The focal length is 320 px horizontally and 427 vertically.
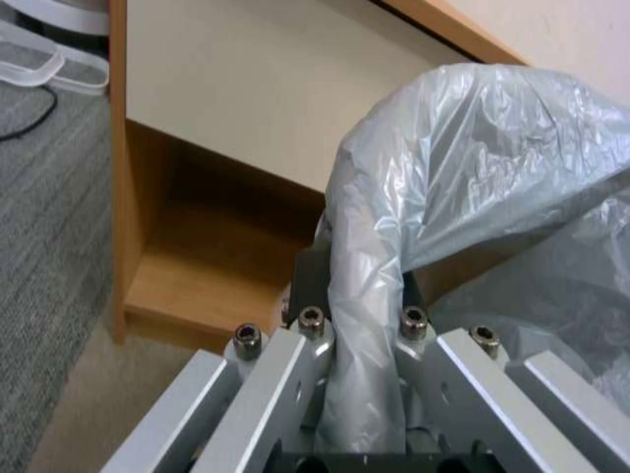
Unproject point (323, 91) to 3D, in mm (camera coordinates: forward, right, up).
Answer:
(290, 6, 98)

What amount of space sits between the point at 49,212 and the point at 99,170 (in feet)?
0.411

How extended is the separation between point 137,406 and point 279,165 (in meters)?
0.311

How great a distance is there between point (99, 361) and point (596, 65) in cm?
99.4

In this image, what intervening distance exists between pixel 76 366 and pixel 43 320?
0.073m

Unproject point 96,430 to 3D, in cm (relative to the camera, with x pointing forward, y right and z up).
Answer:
(38.5, -26.8, -17.7)

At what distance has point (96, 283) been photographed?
1.623 feet

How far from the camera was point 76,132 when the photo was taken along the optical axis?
0.678 m

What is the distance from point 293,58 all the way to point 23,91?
29.33 inches

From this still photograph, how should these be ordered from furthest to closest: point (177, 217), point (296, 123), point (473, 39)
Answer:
point (177, 217) > point (296, 123) > point (473, 39)

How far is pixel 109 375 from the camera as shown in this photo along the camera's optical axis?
0.425 meters

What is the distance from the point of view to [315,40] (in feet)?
0.878

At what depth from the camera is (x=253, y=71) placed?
0.916ft

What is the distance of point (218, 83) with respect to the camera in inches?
11.12

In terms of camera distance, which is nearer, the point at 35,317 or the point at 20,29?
the point at 35,317

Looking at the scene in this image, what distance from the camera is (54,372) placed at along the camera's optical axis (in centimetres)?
40.3

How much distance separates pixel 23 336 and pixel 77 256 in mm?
120

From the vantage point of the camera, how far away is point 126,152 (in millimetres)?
315

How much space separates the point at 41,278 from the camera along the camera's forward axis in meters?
0.465

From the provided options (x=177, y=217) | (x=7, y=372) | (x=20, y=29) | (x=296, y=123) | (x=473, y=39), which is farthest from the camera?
(x=20, y=29)

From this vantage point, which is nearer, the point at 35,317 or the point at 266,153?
the point at 266,153

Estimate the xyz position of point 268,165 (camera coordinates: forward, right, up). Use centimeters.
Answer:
(32.5, -4.9, 5.4)

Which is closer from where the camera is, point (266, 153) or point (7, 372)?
point (266, 153)
